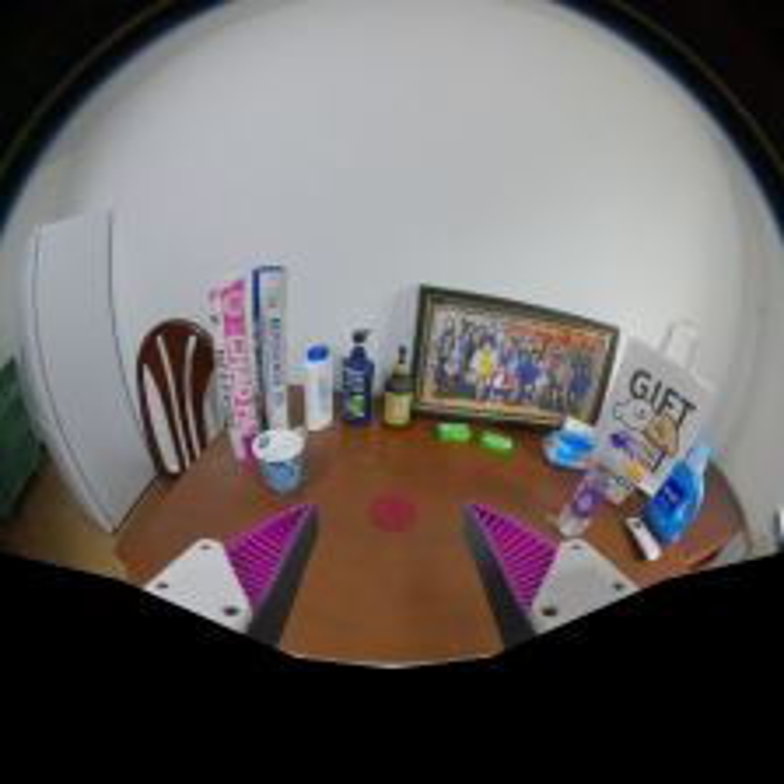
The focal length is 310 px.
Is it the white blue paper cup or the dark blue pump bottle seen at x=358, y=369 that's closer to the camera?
The white blue paper cup is closer.
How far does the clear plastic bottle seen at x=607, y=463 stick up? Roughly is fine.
It stands 9 inches high.
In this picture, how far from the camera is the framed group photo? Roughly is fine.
31 inches.
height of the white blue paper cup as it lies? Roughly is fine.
It's 4 inches tall.
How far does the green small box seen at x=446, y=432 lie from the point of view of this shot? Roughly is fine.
It's 30 inches away.
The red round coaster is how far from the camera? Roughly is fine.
Roughly 21 inches from the viewpoint.
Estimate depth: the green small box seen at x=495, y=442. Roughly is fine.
29 inches, roughly.
